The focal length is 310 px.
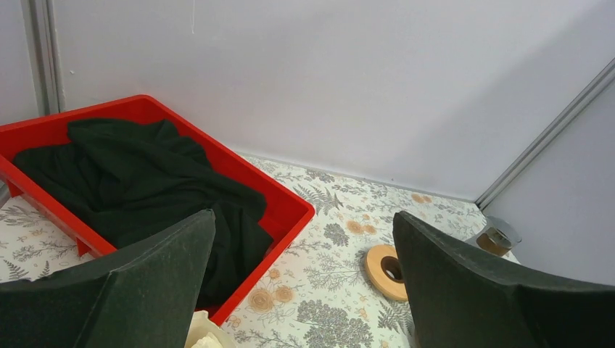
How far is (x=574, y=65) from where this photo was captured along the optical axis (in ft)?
2.459

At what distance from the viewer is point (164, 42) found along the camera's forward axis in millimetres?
581

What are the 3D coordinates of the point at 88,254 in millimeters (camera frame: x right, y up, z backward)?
(-305, -106, -426)

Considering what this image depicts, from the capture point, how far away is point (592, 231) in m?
0.753

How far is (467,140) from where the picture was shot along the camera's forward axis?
2.798 ft

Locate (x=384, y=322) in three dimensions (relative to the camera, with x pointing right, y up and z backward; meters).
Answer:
(0.130, -0.250, -0.532)

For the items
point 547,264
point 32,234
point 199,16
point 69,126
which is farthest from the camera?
point 547,264

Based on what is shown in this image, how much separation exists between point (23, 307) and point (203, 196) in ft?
1.671

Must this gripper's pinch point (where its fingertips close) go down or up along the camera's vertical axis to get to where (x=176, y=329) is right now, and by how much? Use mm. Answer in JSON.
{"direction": "down", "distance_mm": 34}

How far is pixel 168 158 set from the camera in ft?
1.737

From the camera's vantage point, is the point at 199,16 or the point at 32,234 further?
the point at 199,16

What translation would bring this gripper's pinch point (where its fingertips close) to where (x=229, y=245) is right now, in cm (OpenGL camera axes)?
(-11.2, -7.9, -29.9)

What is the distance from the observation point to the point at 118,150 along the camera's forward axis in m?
0.480

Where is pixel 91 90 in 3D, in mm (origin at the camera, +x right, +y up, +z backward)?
(-435, 174, -617)

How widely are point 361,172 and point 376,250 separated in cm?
29.3

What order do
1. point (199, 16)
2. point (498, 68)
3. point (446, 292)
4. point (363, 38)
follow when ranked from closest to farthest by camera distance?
point (446, 292), point (199, 16), point (363, 38), point (498, 68)

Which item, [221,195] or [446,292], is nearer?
[446,292]

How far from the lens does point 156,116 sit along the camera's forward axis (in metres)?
0.632

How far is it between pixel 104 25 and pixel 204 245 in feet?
1.972

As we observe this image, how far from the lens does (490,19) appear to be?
644mm

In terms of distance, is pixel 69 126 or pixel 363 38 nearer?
pixel 69 126

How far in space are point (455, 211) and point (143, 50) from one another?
88.4 centimetres

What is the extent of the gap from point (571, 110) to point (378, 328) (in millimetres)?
789

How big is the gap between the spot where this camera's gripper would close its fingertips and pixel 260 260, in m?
0.366

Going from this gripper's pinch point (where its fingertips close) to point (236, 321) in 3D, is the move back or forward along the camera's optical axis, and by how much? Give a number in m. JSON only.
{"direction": "forward", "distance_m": 0.292}

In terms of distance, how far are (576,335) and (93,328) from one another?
3.66 inches

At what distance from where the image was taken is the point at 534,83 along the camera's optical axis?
2.509 feet
